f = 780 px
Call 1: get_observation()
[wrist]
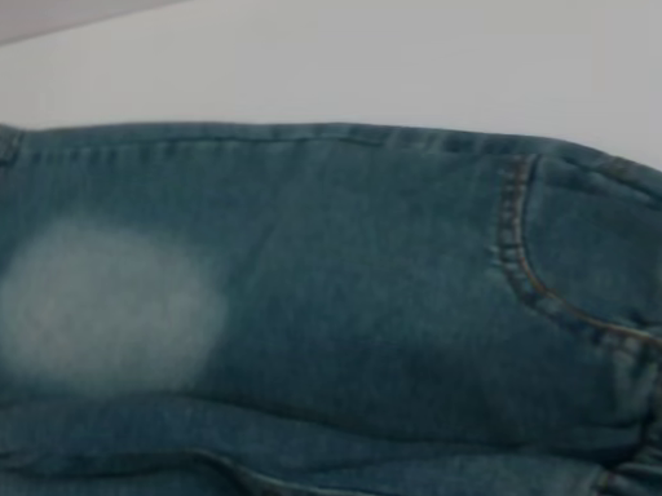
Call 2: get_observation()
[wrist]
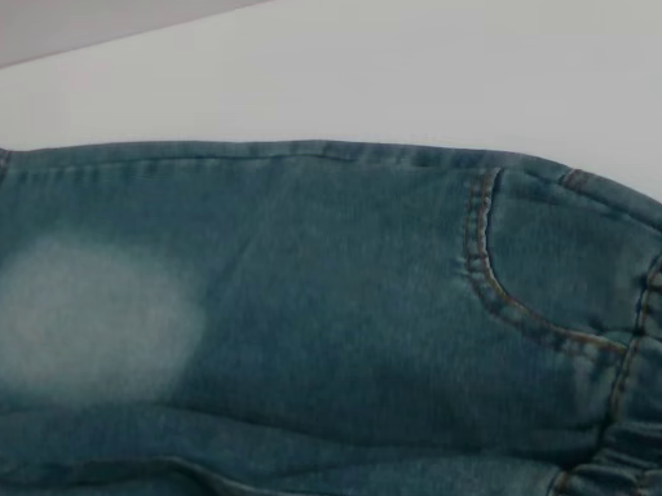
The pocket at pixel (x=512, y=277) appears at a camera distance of 0.33 meters.
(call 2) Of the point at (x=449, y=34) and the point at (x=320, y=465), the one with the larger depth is the point at (x=449, y=34).
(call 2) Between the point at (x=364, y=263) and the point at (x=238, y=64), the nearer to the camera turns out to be the point at (x=364, y=263).
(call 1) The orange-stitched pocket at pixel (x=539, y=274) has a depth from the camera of 0.32 meters.
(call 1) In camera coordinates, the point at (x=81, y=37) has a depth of 0.57 meters.
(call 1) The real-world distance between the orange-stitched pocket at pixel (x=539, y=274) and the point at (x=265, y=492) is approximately 0.14 meters.
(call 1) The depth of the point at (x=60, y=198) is 0.49 meters.
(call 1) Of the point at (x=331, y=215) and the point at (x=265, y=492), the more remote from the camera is the point at (x=331, y=215).
